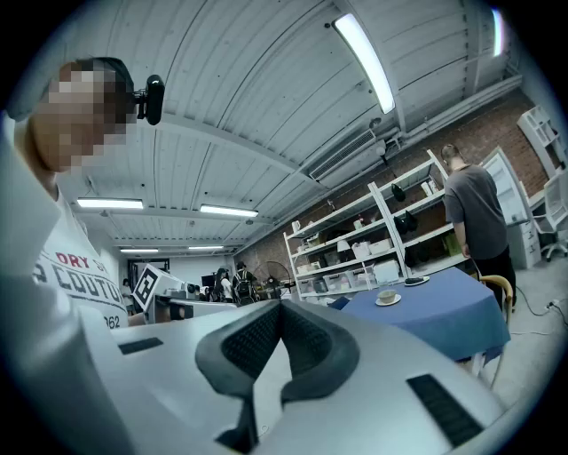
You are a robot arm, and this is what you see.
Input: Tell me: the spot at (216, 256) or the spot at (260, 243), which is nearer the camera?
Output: spot at (260, 243)
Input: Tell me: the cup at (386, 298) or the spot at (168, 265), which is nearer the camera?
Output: cup at (386, 298)
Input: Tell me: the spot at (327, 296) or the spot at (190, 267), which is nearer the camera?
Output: spot at (327, 296)
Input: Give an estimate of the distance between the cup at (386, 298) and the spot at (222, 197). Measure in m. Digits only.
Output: 2.88
